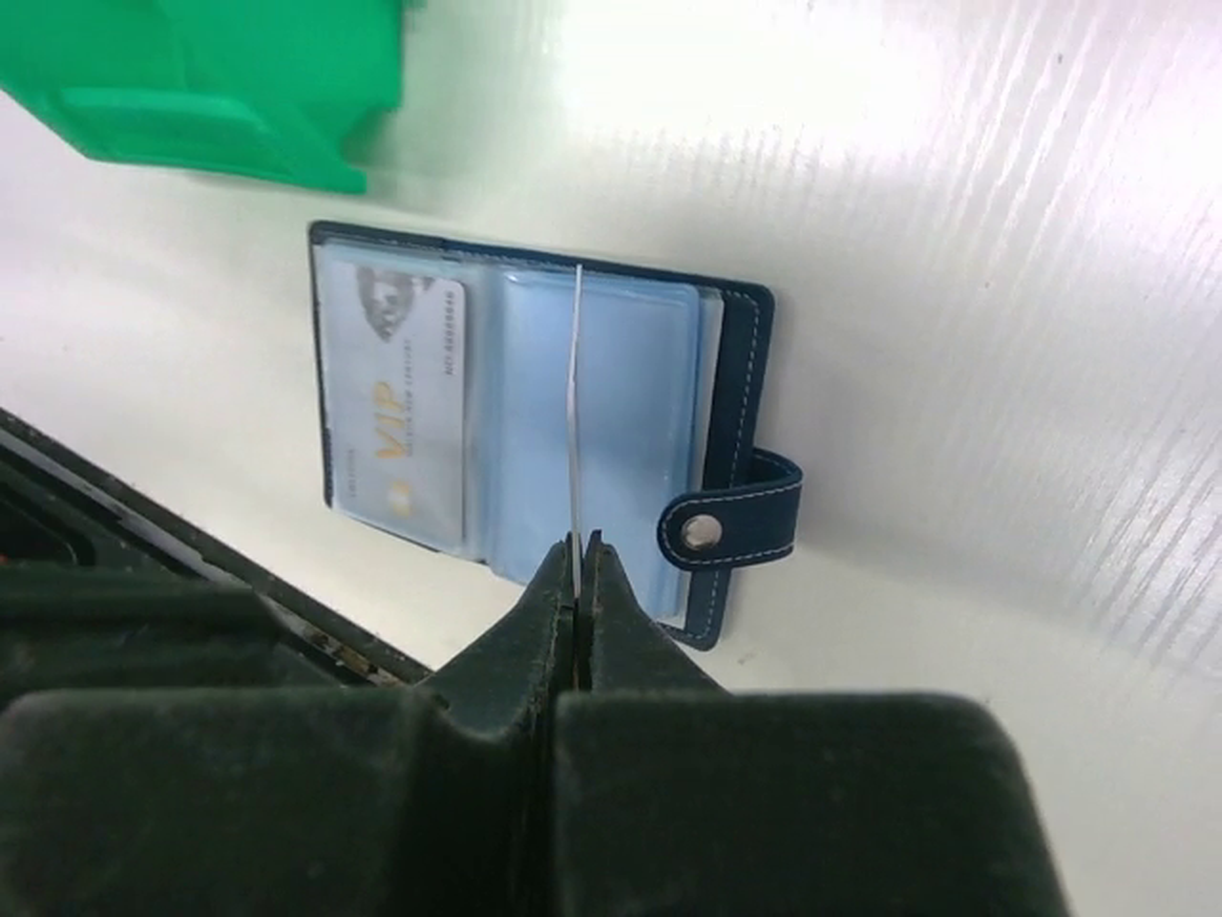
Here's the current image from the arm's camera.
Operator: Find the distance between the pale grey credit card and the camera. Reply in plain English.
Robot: Maybe 9.1 inches.
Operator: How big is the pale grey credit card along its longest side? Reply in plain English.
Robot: close to 3.4 inches
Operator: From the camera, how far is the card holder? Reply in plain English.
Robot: I'd say 8.8 inches.
